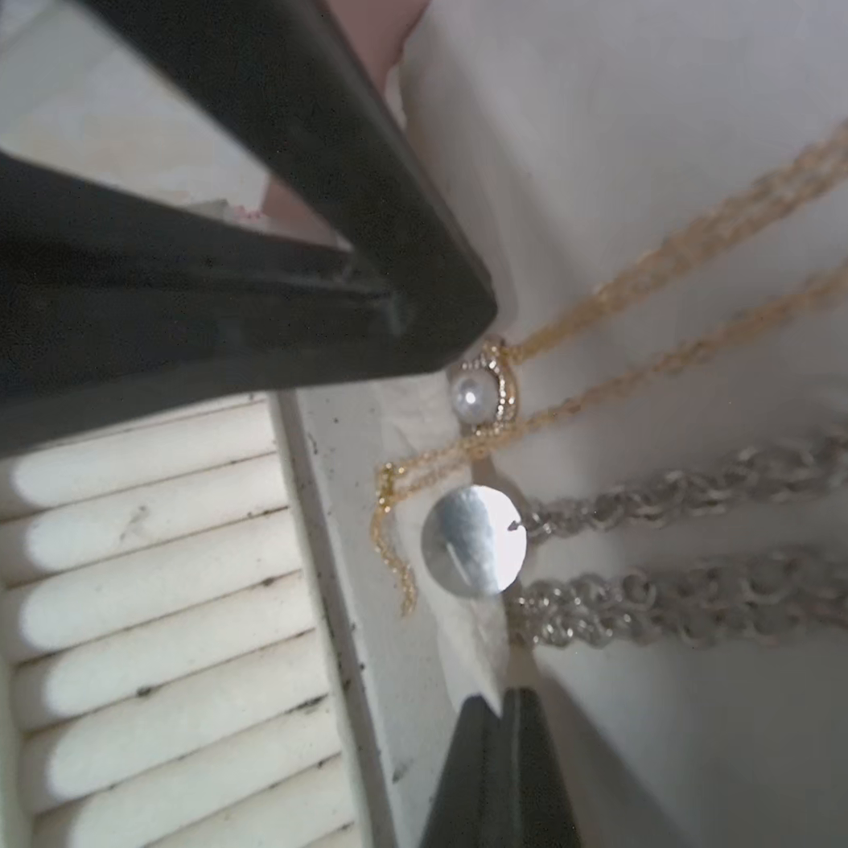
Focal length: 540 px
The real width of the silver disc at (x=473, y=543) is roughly 2.0cm.
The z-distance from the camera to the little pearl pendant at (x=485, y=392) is 9.7cm.
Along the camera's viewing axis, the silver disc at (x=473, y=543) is 9.4cm out.
